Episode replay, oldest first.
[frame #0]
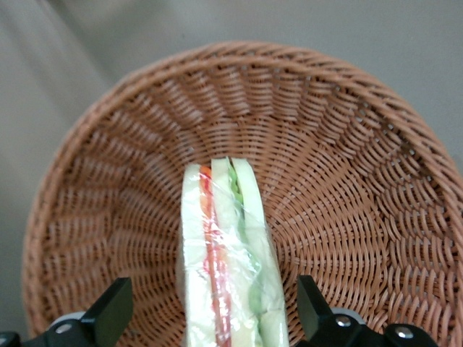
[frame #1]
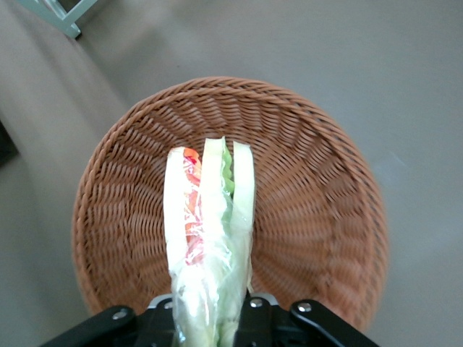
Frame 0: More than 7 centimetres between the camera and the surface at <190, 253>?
yes
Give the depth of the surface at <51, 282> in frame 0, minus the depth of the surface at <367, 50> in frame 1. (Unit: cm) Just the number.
-9.7
